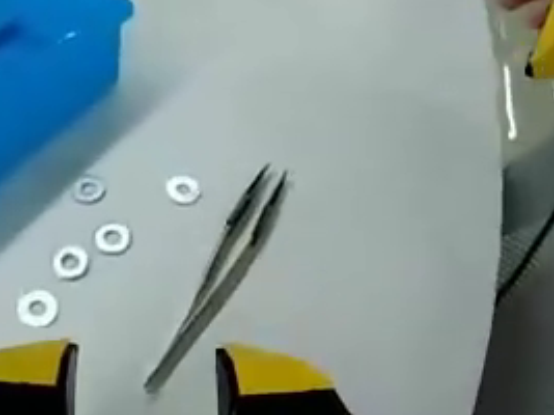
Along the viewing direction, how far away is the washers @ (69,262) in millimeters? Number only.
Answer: 166
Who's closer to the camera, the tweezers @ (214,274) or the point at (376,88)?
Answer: tweezers @ (214,274)
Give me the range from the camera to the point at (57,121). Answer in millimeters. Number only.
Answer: 198
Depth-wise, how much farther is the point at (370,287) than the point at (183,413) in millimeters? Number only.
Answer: 55
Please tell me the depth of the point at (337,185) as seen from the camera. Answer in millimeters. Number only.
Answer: 233
